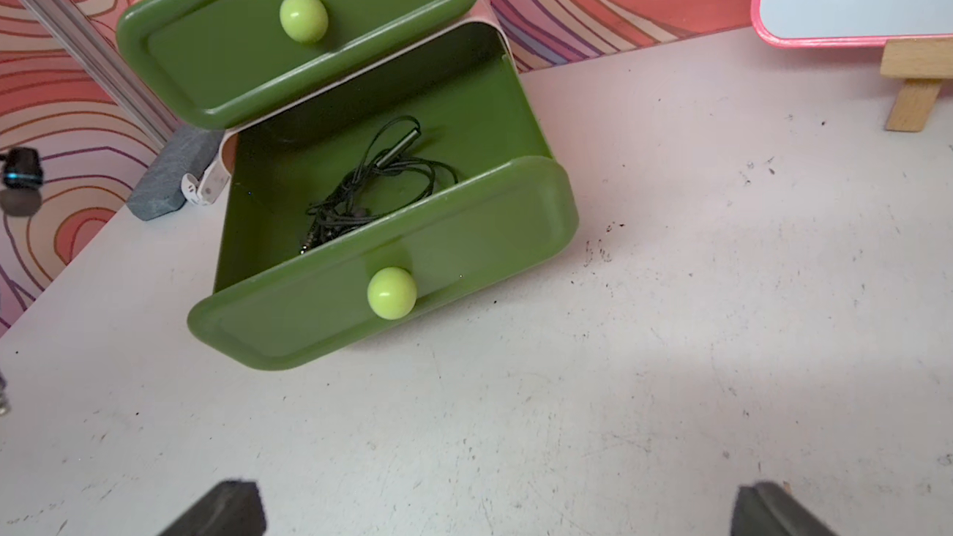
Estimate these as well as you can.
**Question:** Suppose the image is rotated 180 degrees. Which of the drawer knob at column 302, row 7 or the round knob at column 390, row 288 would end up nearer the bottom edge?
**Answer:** The drawer knob.

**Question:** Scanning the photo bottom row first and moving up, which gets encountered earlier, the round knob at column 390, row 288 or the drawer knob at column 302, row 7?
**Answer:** The round knob.

